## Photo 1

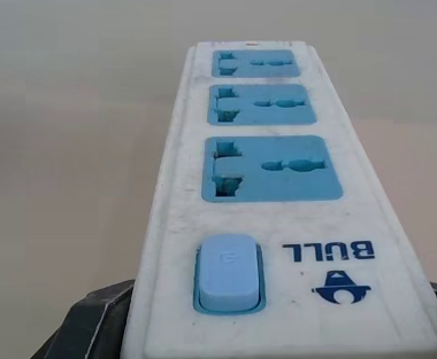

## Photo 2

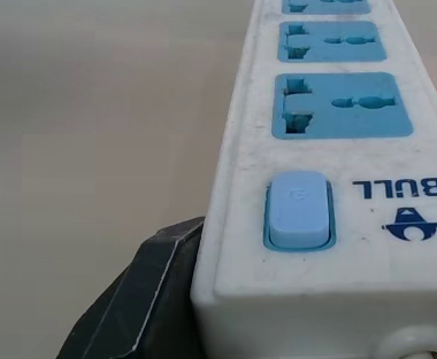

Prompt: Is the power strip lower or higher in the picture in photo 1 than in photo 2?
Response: lower

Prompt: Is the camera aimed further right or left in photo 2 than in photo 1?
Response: left

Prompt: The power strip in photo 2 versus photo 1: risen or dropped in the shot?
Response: risen

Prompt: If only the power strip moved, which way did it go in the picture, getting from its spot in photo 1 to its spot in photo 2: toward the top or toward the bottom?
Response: toward the top

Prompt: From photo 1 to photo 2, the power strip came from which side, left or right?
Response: left

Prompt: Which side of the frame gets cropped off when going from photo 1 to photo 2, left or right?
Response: right

